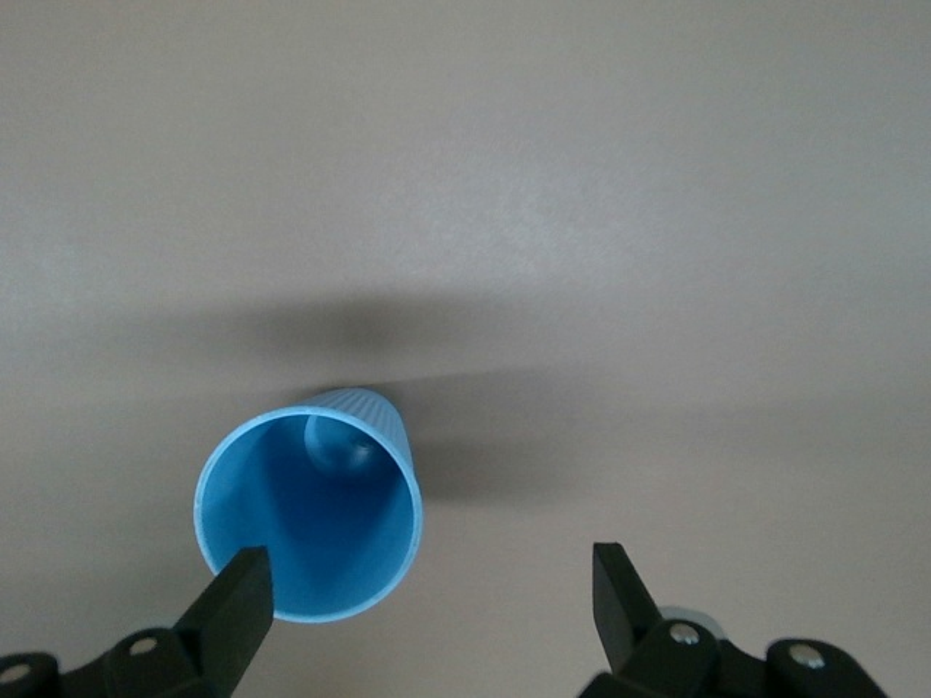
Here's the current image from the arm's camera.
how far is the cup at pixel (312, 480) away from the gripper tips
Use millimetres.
150
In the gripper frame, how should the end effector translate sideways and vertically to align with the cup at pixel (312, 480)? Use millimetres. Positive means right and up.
-71, -24
